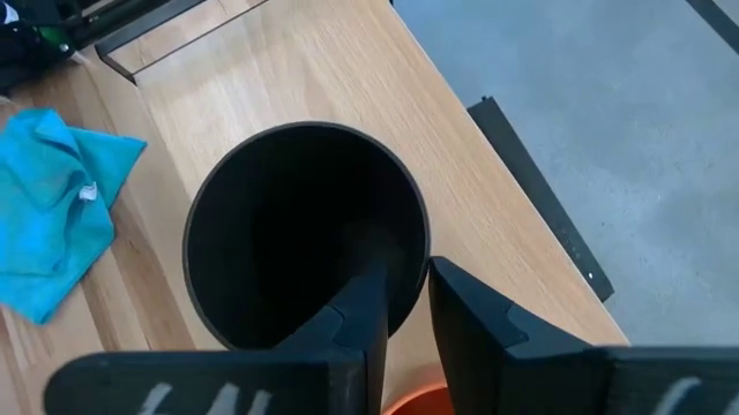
pixel (x=659, y=183) distance to camera - 120.5 cm
camera-nearest of pixel (x=513, y=261) and pixel (x=545, y=130) - pixel (x=513, y=261)
pixel (x=499, y=135) observed depth - 78.5 cm
pixel (x=121, y=284) z distance from camera - 40.6 cm
nearer to lens (pixel (x=521, y=170) / pixel (x=409, y=62)) - pixel (x=409, y=62)
real distance pixel (x=659, y=183) to pixel (x=521, y=170) - 76.4 cm
